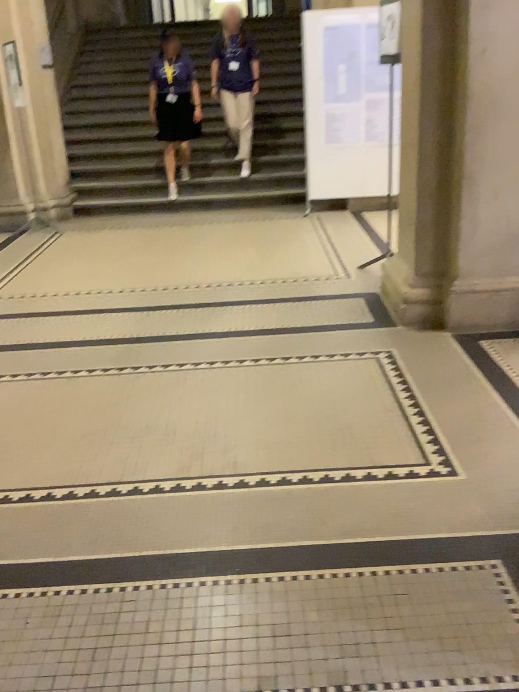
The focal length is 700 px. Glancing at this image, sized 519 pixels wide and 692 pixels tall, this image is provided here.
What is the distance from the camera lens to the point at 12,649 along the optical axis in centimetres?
192

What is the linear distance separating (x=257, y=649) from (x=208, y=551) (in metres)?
0.45

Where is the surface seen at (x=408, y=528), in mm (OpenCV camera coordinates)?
(491, 602, 2320)

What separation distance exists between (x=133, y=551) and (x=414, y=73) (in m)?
2.87

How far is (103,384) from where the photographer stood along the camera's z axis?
357cm

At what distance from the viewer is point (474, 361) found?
3.57 meters

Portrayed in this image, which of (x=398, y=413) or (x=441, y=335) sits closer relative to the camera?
(x=398, y=413)

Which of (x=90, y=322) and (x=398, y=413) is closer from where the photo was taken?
(x=398, y=413)

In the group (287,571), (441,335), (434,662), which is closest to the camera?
(434,662)

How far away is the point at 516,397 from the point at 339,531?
1.29m

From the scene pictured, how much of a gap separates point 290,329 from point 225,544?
2.05 metres

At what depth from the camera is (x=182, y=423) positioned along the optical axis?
10.2 feet

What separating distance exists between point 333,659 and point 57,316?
3.32m

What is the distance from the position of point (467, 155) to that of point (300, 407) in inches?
64.3

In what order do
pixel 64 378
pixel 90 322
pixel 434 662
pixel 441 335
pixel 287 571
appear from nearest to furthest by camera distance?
pixel 434 662 < pixel 287 571 < pixel 64 378 < pixel 441 335 < pixel 90 322

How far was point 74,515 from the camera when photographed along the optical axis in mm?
2494

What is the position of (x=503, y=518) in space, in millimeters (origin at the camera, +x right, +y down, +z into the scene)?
(814, 577, 2346)

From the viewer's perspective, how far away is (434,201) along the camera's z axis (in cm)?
390

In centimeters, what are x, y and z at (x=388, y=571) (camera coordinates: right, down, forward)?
(39, 68, 213)

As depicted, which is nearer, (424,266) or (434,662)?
(434,662)

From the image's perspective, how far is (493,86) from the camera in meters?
3.52

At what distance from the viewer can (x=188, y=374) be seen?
3640mm

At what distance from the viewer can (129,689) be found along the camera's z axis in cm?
177
